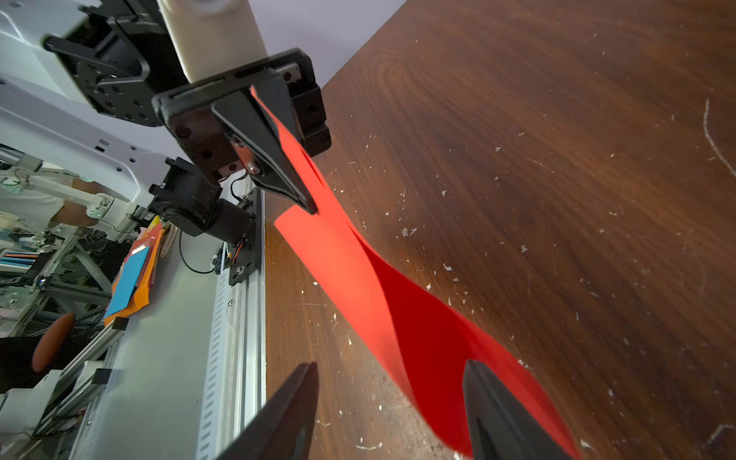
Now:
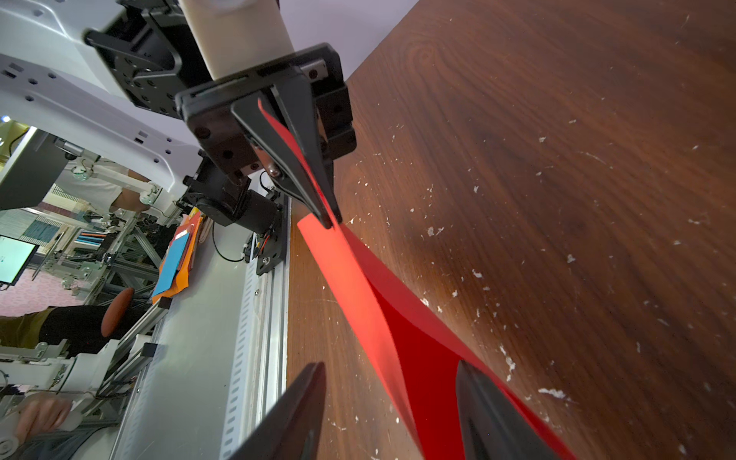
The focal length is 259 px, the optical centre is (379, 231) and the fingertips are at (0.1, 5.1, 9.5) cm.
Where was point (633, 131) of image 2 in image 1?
[567, 142]
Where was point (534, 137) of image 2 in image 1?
[491, 146]
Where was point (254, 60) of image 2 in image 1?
[230, 64]
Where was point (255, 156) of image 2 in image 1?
[235, 155]
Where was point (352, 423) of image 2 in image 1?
[336, 417]
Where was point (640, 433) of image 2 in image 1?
[581, 385]
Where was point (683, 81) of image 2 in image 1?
[602, 103]
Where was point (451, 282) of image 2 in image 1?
[425, 277]
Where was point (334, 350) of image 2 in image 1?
[315, 351]
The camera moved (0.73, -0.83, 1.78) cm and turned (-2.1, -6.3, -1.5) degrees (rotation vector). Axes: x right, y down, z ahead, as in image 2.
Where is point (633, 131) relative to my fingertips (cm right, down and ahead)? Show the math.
Match in image 1: (567, 142)
Lens distortion: small
Corrected for the turn = (567, 142) rotated by (2.1, 6.3, 1.5) degrees = (620, 128)
Shift in x = 620 - 633 = -13 px
Pixels from centre = 620 - 379 = 241 px
Depth = (focal length * move right - pixels from centre * move ahead) / shift = (259 * 0.73 - 241 * 1.78) / (-13) = (189.07 - 428.98) / (-13) = -239.91 / (-13) = 18.5 cm
Right of the camera: about 18.2 cm
Down from the camera: about -6.7 cm
Offset = (right, down, depth) - fingertips = (18.2, -6.7, 18.5) - (0.1, 5.1, 9.5) = (18.1, -11.8, 9.0) cm
Between the fingers? no
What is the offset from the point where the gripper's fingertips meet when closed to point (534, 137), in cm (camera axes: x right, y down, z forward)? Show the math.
Match in image 1: (491, 146)
Lens distortion: small
Corrected for the turn = (491, 146) rotated by (2.1, 6.3, 1.5) degrees = (531, 134)
Shift in x = 531 - 534 = -3 px, too small to triangulate
Depth by eye: about 22.7 cm
Right of the camera: about 13.5 cm
Down from the camera: about -7.8 cm
Offset = (right, down, depth) - fingertips = (13.5, -7.8, 22.7) - (0.1, 5.1, 9.5) = (13.4, -12.9, 13.2) cm
Between the fingers? no
